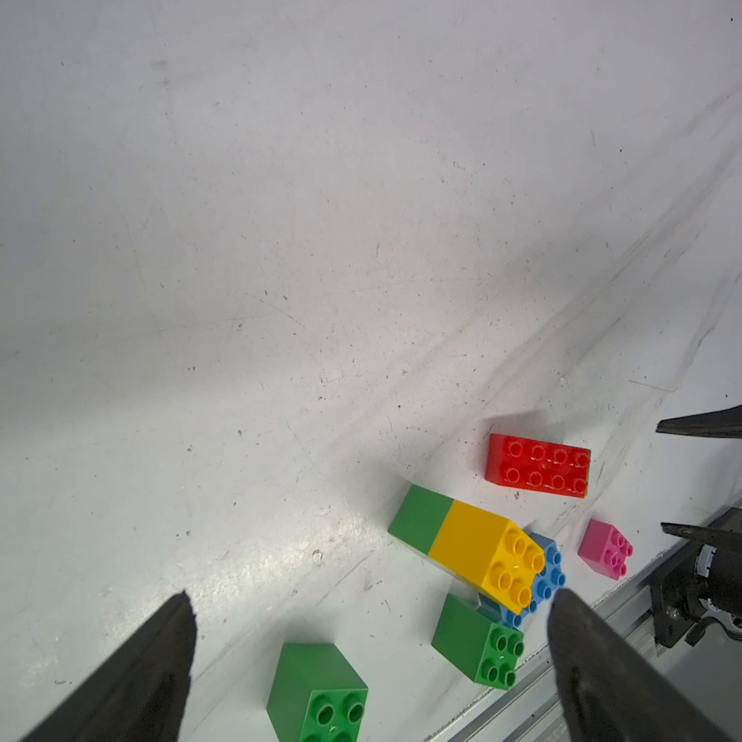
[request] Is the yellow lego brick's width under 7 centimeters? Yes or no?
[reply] Yes.
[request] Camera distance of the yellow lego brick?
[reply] 19.2 centimeters.
